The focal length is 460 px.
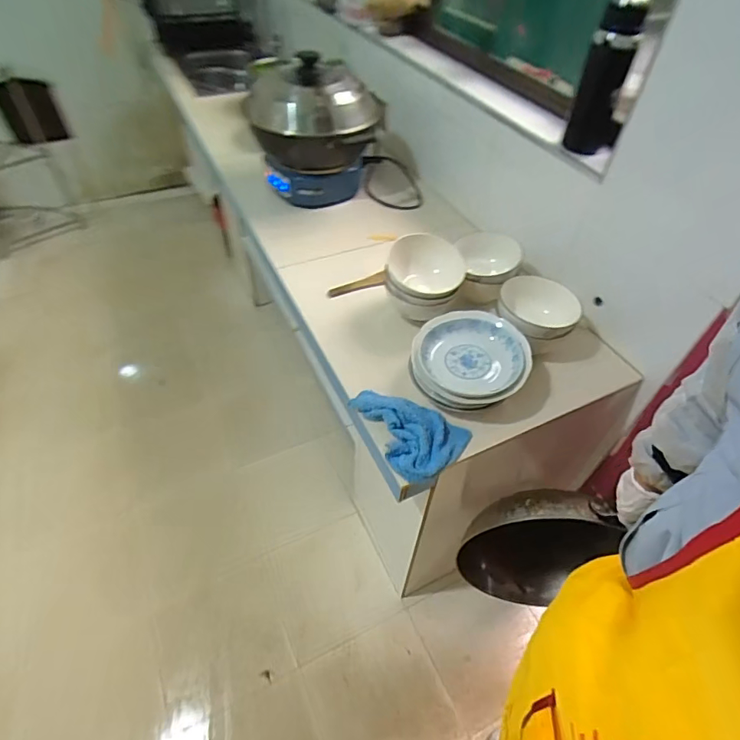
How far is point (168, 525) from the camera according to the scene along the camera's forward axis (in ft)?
4.456

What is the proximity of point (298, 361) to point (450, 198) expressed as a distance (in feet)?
3.079

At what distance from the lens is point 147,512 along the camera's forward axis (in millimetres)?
1382

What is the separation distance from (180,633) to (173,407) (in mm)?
848

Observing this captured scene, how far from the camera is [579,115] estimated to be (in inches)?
35.50

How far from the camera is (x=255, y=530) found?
137.9cm

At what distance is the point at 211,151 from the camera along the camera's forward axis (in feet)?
4.623

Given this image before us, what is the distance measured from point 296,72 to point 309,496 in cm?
114.9

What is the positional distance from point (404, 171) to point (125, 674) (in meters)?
1.506

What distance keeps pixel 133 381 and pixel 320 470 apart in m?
0.896

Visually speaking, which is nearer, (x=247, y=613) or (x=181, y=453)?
(x=247, y=613)

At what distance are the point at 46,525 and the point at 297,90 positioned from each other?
1403mm

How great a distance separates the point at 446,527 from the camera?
4.363 ft

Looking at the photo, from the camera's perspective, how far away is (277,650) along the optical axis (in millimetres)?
1169

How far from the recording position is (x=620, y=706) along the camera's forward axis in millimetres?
310

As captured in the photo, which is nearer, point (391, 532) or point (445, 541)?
point (445, 541)

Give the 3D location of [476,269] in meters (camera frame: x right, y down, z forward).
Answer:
(0.241, -0.227, 1.037)

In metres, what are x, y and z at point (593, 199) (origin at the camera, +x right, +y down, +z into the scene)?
(0.451, -0.344, 0.926)

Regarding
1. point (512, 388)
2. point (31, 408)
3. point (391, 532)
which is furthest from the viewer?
point (31, 408)

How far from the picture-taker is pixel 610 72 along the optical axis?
85.4 centimetres

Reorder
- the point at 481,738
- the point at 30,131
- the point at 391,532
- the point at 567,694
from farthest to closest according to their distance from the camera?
the point at 30,131 > the point at 391,532 > the point at 481,738 > the point at 567,694

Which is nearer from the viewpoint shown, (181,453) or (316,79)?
(316,79)

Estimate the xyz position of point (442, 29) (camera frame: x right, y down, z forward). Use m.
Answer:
(0.203, -0.955, 1.293)
